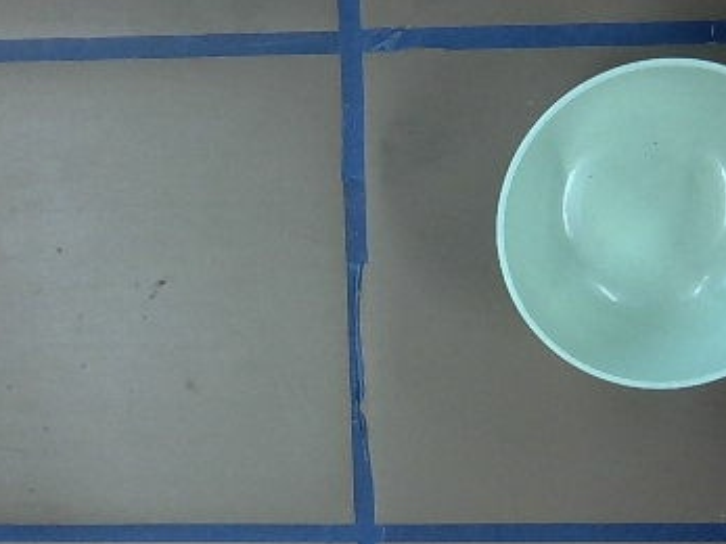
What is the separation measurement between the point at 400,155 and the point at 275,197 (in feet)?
0.202

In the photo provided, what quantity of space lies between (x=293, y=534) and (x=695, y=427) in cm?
20.4

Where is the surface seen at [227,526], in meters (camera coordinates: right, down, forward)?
(-0.067, 0.127, 0.499)

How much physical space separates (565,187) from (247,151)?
146 mm

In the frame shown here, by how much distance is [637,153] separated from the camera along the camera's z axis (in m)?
0.427

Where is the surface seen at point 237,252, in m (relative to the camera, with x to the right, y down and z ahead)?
(-0.059, -0.010, 0.462)

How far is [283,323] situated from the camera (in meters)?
0.469

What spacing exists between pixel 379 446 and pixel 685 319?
159mm

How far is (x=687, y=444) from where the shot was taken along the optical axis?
46.4 centimetres

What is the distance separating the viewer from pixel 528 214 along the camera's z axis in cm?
41.5

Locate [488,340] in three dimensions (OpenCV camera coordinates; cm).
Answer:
(6.0, 3.2, 46.1)

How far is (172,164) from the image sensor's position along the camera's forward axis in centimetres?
45.5

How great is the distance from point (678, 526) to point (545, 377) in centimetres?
10.1

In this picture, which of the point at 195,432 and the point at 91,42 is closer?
the point at 91,42

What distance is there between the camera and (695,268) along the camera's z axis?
0.432 meters

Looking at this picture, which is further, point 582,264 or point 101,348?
point 101,348

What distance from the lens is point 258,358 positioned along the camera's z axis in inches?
18.68

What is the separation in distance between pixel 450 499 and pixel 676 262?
0.160m

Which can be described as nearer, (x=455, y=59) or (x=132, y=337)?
(x=455, y=59)

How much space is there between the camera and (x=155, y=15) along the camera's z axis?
438 mm

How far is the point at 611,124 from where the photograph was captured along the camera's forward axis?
422mm
